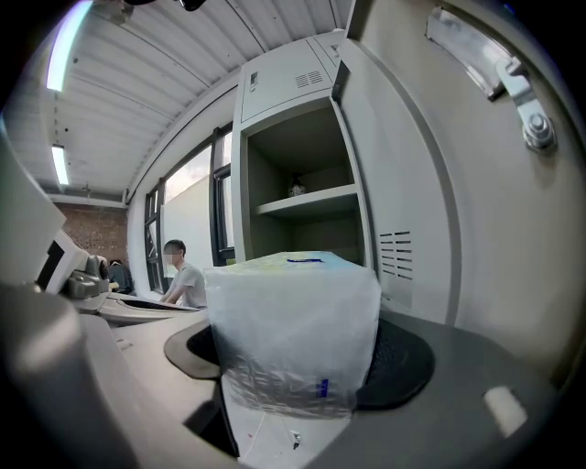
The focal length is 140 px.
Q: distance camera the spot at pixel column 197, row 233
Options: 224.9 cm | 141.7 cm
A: 141.7 cm
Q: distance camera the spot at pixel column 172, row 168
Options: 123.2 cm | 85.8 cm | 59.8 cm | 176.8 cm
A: 176.8 cm
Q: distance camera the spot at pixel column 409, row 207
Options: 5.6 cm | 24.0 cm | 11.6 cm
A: 11.6 cm
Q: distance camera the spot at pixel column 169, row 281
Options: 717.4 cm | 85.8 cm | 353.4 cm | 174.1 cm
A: 174.1 cm
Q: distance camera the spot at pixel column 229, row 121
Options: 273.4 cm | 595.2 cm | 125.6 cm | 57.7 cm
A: 125.6 cm
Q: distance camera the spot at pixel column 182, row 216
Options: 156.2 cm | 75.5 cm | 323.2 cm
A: 156.2 cm
